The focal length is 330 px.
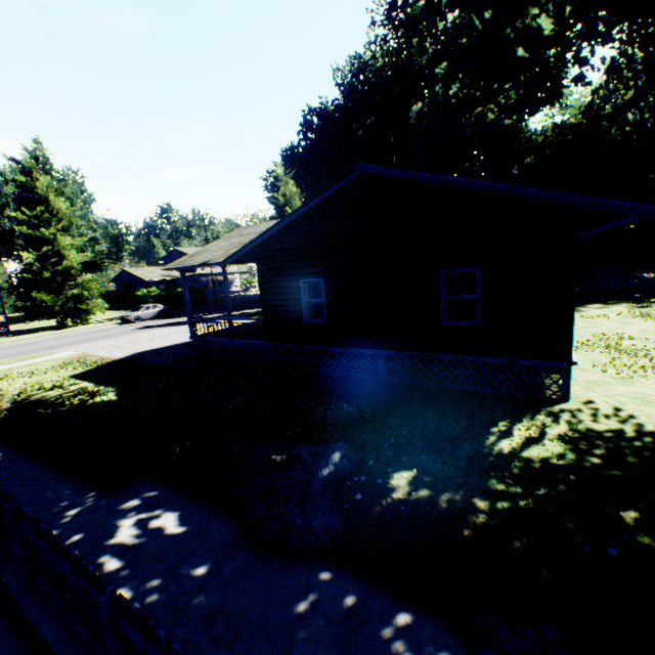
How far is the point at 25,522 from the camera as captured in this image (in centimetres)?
402

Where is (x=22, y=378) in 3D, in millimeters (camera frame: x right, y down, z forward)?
(-14386, 2386, 15422)

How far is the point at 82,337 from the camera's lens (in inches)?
1052

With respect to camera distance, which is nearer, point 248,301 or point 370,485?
point 370,485

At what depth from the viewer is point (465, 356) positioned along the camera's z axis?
9344 millimetres

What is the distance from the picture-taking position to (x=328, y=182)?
46.9 m

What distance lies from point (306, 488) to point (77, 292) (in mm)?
38018

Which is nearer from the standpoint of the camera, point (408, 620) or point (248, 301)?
point (408, 620)

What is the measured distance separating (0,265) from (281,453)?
10693 centimetres

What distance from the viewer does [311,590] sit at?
5.07 m

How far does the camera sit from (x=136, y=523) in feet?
22.3

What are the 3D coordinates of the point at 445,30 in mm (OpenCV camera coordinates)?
(4283, -10773, 11867)

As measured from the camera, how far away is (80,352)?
19.9 meters

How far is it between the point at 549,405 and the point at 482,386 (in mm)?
1857

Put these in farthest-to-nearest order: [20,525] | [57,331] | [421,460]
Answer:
[57,331] → [421,460] → [20,525]

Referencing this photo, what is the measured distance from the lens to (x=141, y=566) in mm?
5742

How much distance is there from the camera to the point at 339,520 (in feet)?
18.4

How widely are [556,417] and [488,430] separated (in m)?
1.81

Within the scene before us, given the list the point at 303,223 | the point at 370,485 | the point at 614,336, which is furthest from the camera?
the point at 614,336

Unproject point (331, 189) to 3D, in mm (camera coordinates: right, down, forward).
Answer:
(110, -4246, 10102)

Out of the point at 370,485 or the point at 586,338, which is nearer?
the point at 370,485

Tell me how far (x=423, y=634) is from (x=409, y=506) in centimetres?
151

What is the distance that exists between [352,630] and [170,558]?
3456 millimetres
